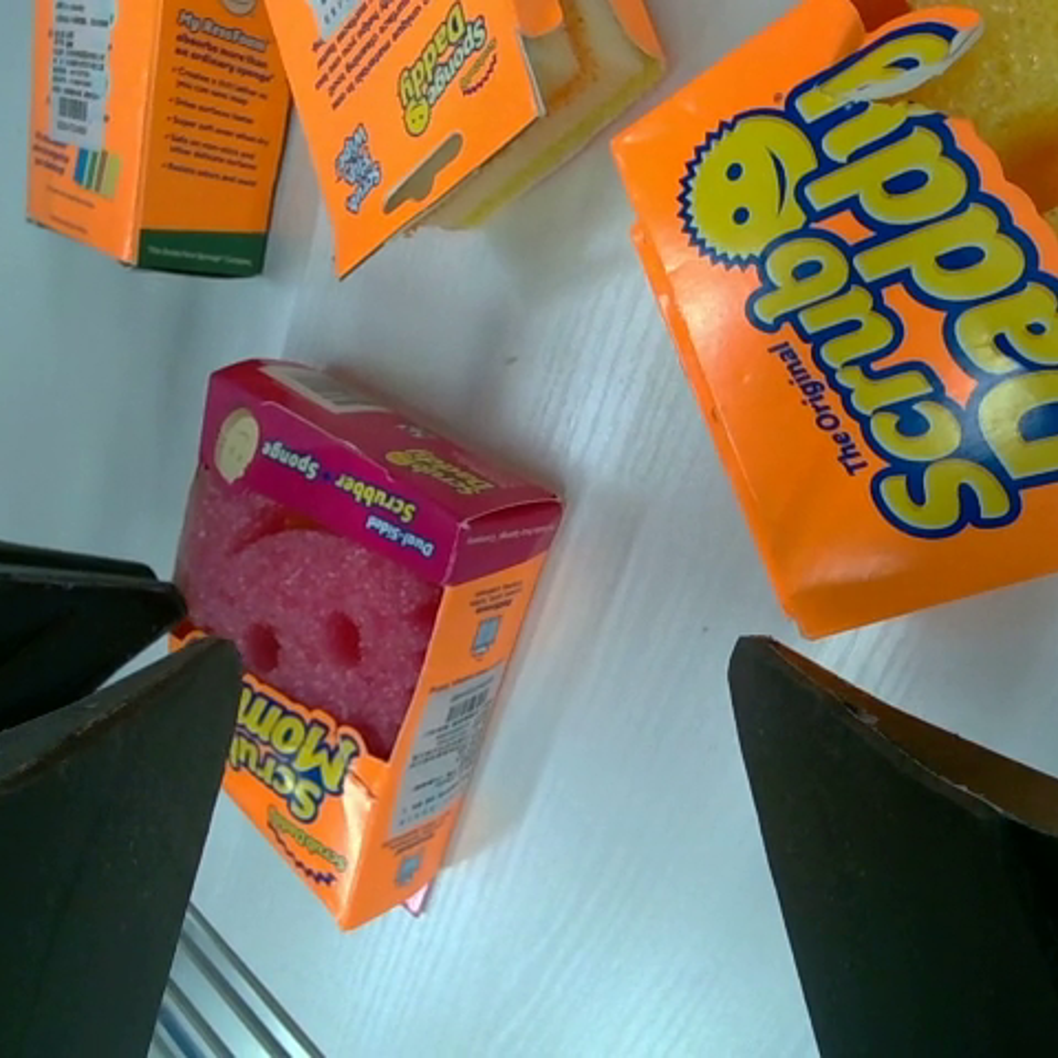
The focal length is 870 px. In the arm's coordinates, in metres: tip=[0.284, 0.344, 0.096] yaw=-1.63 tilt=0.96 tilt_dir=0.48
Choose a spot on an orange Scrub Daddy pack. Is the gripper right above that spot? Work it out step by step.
Orange Scrub Daddy pack: pixel (898, 378)
Spot straight below the gripper: (674, 596)
Error right in the picture ≈ 0.057 m
Error up in the picture ≈ 0.047 m
Picture right, in the arm's axes = (cos(yaw), sin(yaw)) = (cos(-1.63), sin(-1.63)) = (-0.059, -0.998)
Picture up, in the arm's axes = (-sin(yaw), cos(yaw)) = (0.998, -0.059)
Move = error right · picture right + error up · picture up = 0.057 · (-0.059, -0.998) + 0.047 · (0.998, -0.059) = (0.044, -0.060) m
Target = tip + move = (0.284, 0.344) + (0.044, -0.060) = (0.328, 0.284) m
Length of the move = √(0.044² + (-0.060)²) = 0.074 m
Lined up (within 0.02 m)? 0.074 ≥ 0.02, so no
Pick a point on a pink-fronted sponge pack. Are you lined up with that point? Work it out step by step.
Pink-fronted sponge pack: pixel (358, 664)
Spot straight below the gripper: (674, 596)
Error right in the picture ≈ -0.072 m
Error up in the picture ≈ -0.021 m
Picture right, in the arm's axes = (cos(yaw), sin(yaw)) = (cos(-1.63), sin(-1.63)) = (-0.059, -0.998)
Picture up, in the arm's axes = (-sin(yaw), cos(yaw)) = (0.998, -0.059)
Move = error right · picture right + error up · picture up = -0.072 · (-0.059, -0.998) + (-0.021) · (0.998, -0.059) = (-0.017, 0.073) m
Target = tip + move = (0.284, 0.344) + (-0.017, 0.073) = (0.267, 0.417) m
Length of the move = √((-0.017)² + 0.073²) = 0.075 m
Lined up (within 0.02 m)? 0.075 ≥ 0.02, so no
